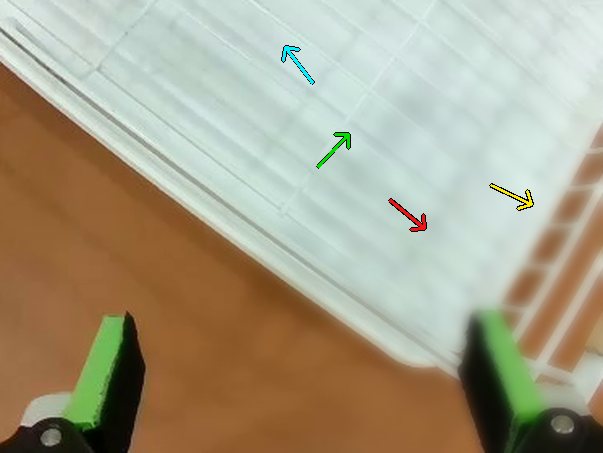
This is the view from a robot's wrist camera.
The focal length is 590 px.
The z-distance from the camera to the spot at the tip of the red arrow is 0.307 m.
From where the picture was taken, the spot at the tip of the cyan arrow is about 0.300 m away.
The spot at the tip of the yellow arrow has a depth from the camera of 0.316 m.
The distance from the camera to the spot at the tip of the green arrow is 0.304 m.
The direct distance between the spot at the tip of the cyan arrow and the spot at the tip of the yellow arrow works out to 0.163 m.
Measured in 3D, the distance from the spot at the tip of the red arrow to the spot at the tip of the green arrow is 0.064 m.
